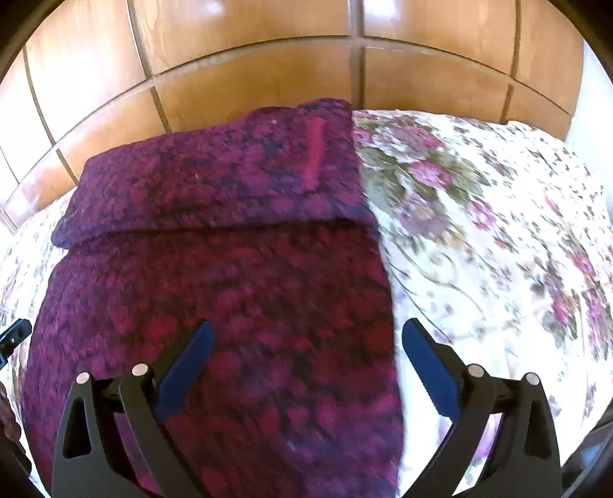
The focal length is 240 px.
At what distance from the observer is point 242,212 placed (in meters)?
0.167

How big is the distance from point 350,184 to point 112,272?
216mm

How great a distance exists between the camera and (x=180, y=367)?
0.072 meters

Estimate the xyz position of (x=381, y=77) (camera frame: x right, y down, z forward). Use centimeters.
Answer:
(13.7, -32.8, 32.2)

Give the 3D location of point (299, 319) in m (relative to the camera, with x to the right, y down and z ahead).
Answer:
(-0.004, 0.035, 0.126)

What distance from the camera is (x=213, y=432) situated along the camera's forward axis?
0.287 feet

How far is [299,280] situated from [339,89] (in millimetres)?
384

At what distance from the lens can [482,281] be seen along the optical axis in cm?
14.9

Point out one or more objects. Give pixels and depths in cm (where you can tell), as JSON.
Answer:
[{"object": "garment", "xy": [230, 291], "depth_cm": 14.0}, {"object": "floral bedspread", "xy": [498, 238], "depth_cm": 17.4}, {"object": "folded band", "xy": [215, 184]}]

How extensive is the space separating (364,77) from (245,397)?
0.474 metres

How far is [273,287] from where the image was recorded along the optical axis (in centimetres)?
14.0

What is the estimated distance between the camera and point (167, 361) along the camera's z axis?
7.0 centimetres

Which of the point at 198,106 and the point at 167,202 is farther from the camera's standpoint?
the point at 198,106

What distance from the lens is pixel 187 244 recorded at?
16.8 centimetres

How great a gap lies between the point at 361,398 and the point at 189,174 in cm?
20.6

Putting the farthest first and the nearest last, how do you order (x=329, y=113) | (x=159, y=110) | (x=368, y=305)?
1. (x=159, y=110)
2. (x=329, y=113)
3. (x=368, y=305)

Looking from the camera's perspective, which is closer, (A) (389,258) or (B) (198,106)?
(A) (389,258)

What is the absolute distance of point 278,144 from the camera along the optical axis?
179 mm
